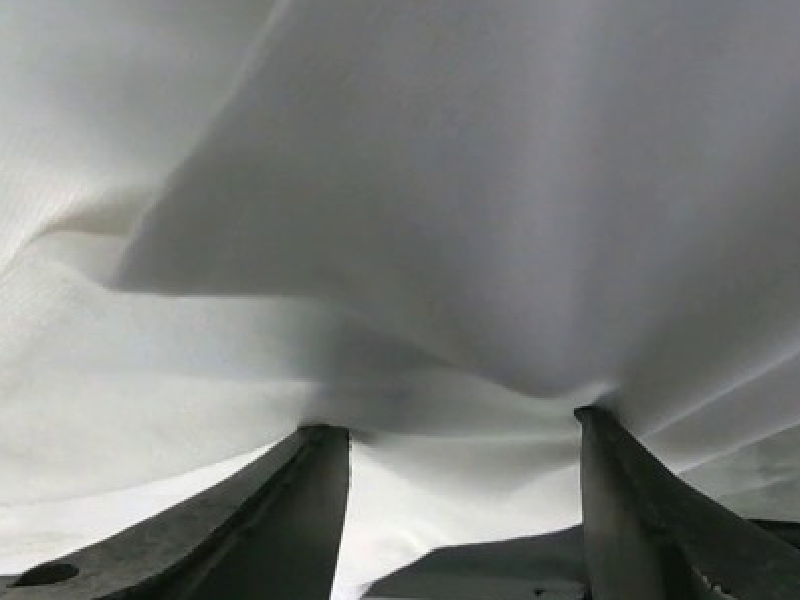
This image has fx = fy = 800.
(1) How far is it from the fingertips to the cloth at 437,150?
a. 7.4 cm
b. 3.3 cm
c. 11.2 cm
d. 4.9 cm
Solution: a. 7.4 cm
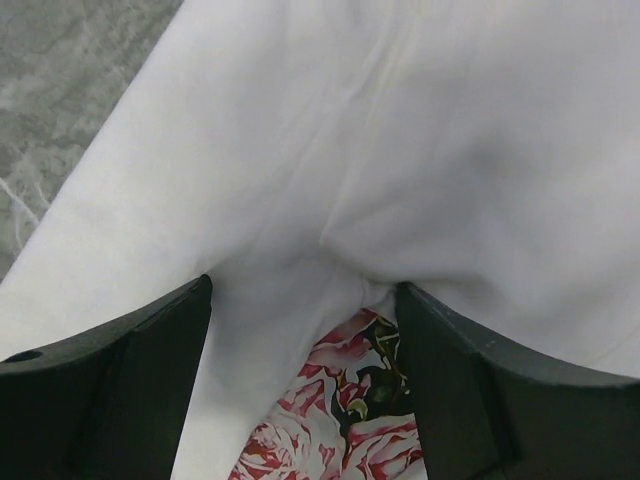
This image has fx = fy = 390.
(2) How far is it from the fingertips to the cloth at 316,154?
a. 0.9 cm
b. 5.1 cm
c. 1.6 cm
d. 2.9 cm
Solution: b. 5.1 cm
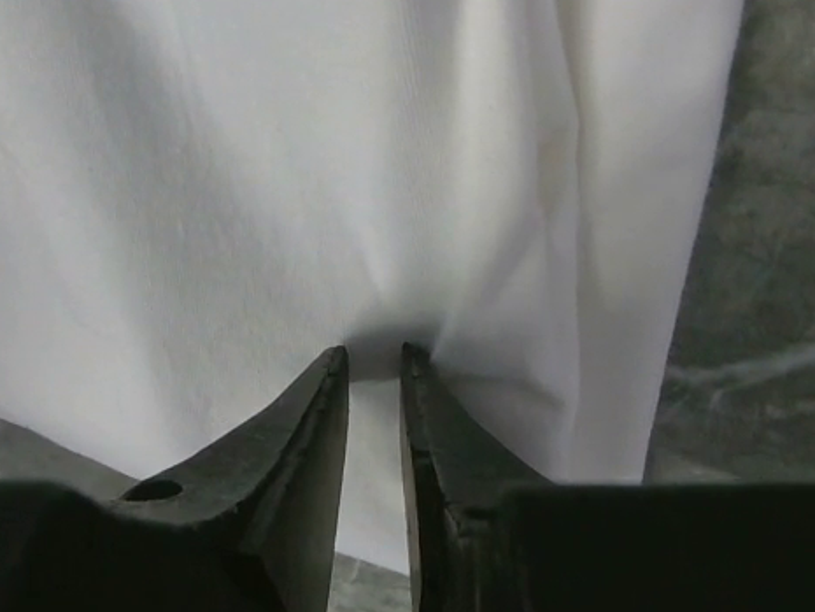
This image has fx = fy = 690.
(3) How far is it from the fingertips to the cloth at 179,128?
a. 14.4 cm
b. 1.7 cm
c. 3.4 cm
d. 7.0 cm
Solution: d. 7.0 cm
